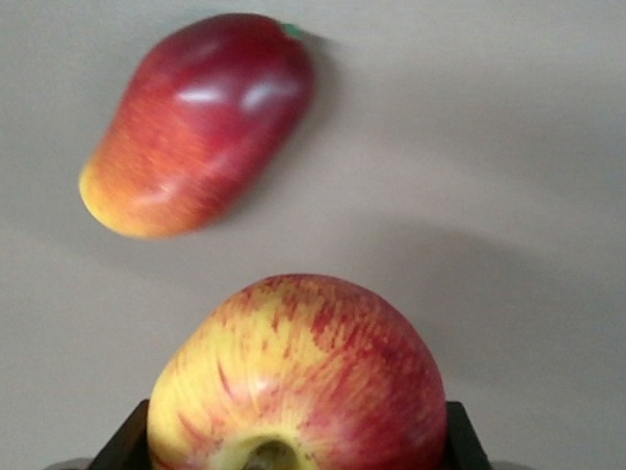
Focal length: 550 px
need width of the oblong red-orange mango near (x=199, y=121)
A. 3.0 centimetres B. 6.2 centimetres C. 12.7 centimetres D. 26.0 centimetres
B
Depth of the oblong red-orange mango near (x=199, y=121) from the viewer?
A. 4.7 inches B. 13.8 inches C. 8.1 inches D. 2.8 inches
C
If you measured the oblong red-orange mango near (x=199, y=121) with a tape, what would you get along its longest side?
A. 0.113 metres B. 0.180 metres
A
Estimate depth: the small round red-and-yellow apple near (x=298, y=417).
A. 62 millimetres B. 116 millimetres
B
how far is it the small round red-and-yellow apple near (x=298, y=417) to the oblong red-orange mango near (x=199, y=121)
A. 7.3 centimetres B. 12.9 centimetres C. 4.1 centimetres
B
